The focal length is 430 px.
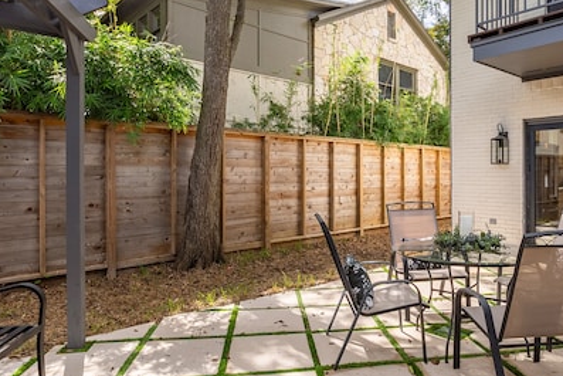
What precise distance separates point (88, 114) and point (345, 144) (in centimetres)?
430

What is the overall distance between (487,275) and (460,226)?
70.8 inches

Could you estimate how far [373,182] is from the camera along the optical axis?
8435mm

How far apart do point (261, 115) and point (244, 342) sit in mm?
6763

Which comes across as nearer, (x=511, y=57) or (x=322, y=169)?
(x=511, y=57)

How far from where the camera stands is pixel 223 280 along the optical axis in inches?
216

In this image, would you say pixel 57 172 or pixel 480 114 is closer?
pixel 57 172

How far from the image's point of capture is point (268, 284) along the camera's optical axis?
205 inches

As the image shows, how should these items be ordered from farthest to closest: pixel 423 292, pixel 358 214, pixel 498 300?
pixel 358 214 → pixel 423 292 → pixel 498 300

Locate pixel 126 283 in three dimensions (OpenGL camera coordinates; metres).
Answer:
(-1.76, -1.11, -5.34)

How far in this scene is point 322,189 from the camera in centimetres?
760

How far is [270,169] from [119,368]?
164 inches

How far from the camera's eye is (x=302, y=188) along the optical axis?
23.8 ft

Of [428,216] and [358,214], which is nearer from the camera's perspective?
[428,216]

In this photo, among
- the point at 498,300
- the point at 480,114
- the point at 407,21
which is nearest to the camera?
the point at 498,300

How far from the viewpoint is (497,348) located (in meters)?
2.24

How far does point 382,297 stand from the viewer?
3.11 meters

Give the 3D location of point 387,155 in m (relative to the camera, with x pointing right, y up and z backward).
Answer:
(2.24, 0.68, -8.65)

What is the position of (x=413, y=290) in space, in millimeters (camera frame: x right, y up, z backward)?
(1076, -825, -3357)

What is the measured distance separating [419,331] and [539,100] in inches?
173

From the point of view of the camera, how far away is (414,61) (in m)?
13.3

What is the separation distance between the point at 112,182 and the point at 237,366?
321 cm

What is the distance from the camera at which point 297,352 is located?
10.4ft
